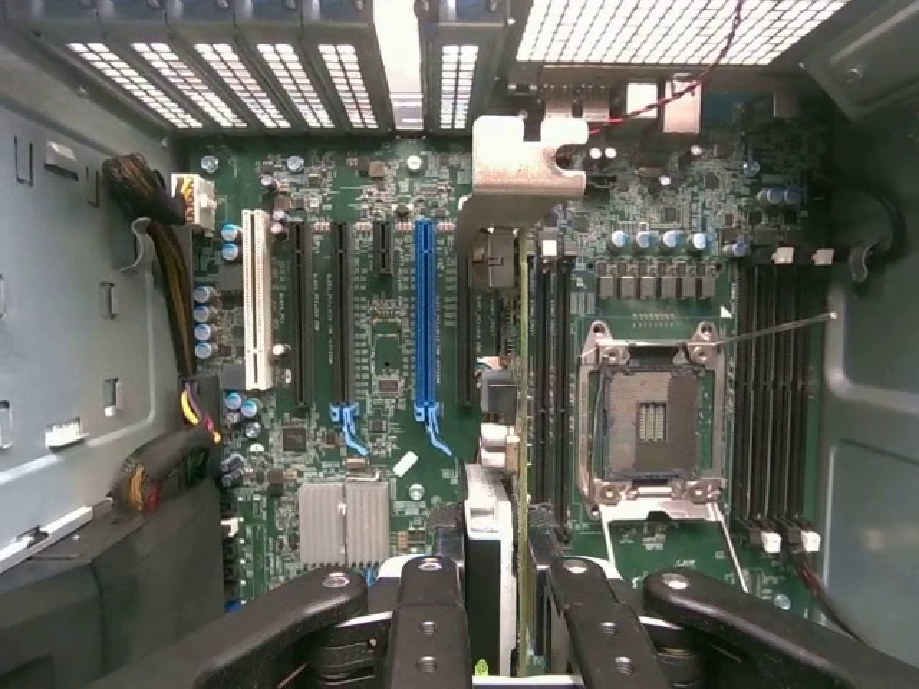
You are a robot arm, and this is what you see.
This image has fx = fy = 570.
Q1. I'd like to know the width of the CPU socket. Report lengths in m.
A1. 0.077 m

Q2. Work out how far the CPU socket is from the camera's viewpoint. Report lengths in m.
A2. 0.289 m

